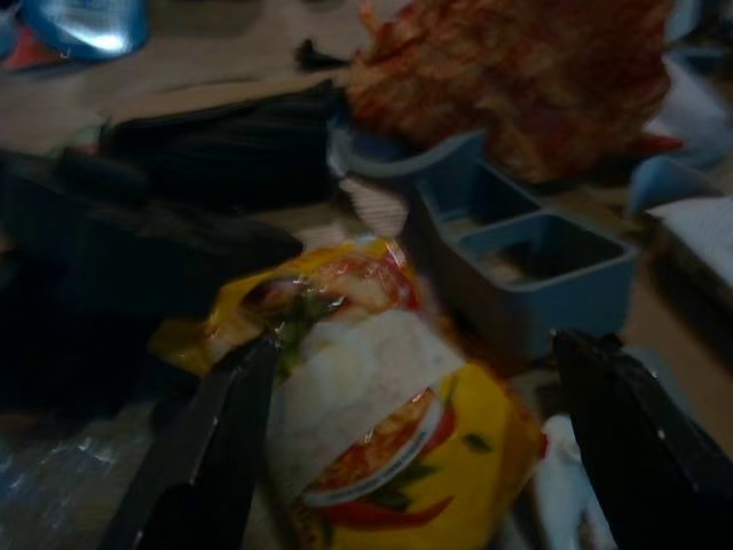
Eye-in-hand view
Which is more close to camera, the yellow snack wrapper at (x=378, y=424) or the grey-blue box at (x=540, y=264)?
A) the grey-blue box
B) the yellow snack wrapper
B) the yellow snack wrapper
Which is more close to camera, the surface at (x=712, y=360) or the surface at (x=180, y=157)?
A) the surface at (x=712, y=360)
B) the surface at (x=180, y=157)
A) the surface at (x=712, y=360)
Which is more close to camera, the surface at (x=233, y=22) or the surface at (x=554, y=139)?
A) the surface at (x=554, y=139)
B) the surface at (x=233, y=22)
A) the surface at (x=554, y=139)
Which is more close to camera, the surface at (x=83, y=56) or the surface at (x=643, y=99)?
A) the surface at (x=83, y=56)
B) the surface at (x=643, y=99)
B) the surface at (x=643, y=99)
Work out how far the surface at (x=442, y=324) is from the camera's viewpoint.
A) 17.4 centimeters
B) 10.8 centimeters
A) 17.4 centimeters
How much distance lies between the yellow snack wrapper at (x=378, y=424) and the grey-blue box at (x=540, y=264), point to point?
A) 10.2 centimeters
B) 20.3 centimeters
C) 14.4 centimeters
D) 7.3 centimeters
A) 10.2 centimeters
